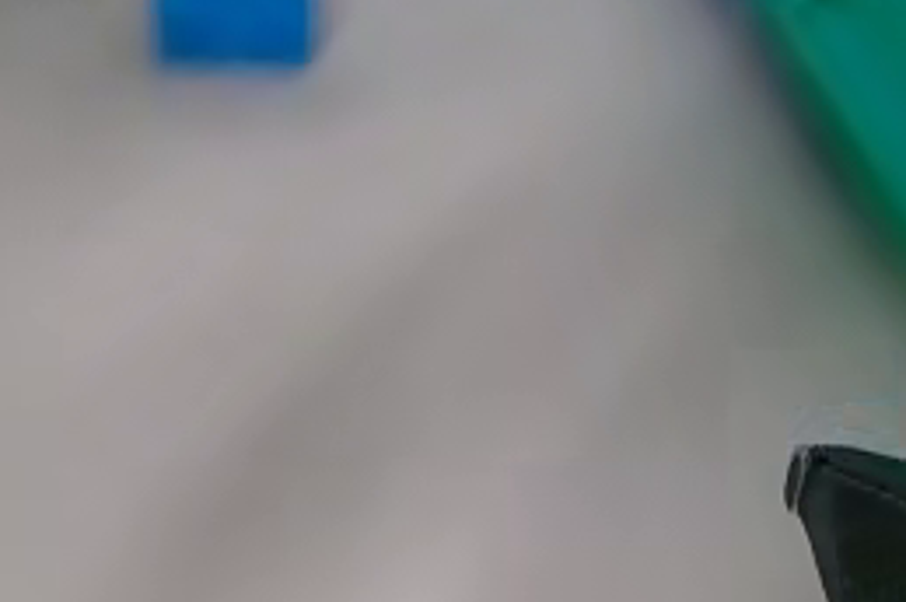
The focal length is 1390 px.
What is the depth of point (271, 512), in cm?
19.7
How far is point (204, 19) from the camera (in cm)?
25.8
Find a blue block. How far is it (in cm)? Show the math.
Position in the image: (232, 5)
Edges: (151, 3), (315, 9)
Apparent size = sqrt((315 - 151)^2 + (9 - 3)^2) = 164 px
Actual size: about 3.1 cm
Distance = focal length * actual size / apparent size = 1390 * 3.1 / 164 = 26.3 cm
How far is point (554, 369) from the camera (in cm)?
21.5
